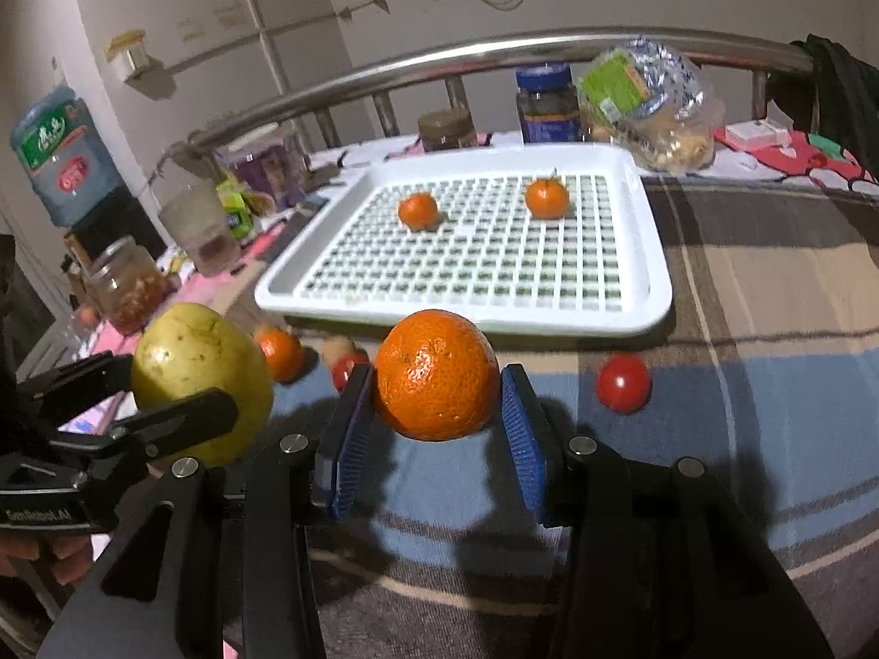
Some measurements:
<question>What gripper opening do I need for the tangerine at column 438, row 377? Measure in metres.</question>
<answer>Roughly 0.038 metres</answer>
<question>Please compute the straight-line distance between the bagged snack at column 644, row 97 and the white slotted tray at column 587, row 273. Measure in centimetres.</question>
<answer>Roughly 23.8 centimetres</answer>
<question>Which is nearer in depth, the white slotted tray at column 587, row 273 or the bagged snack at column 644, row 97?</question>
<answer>The white slotted tray</answer>
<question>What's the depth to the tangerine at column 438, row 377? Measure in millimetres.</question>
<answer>Roughly 105 millimetres</answer>
